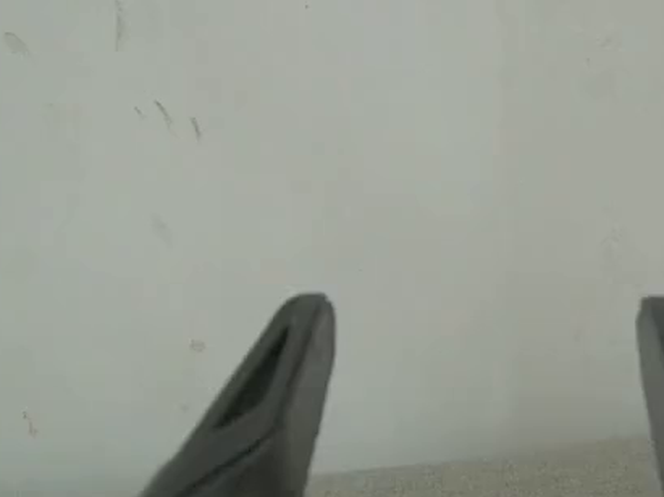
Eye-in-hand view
Input: Tell me the distance between the camera and pixel (20, 28).
Output: Approximately 20.5 inches
Input: Can you tell how far pixel (336, 239) is from the camera?
Output: Approximately 21.9 inches
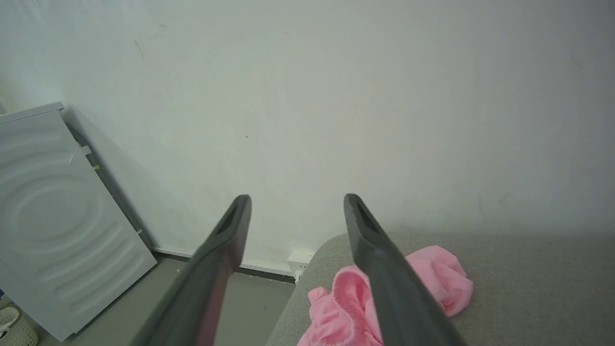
Input: Tell me the distance between the camera and pixel (209, 78).
Output: Approximately 24.6 inches
Input: Can you tell how far the pale wall at (308, 96) is from the camera?
Output: Approximately 20.8 inches
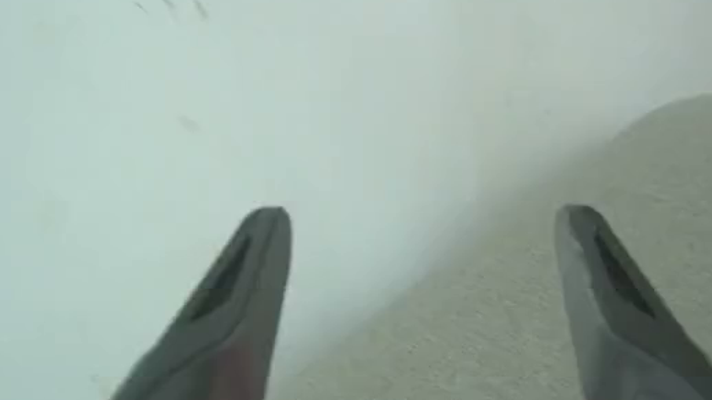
Input: Tell me the distance between the camera and pixel (323, 98).
Output: Approximately 18.4 inches
Input: Can you tell how far pixel (535, 249) is from the camera?
Output: Approximately 17.4 inches
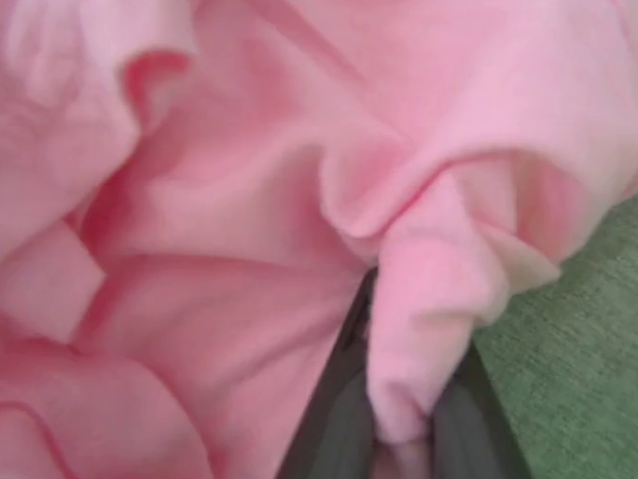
Input: Tell me the distance between the camera and pixel (573, 367).
Output: Approximately 3.7 inches
Input: Can you tell how far pixel (363, 387) is from the camera?
Output: Approximately 2.8 inches
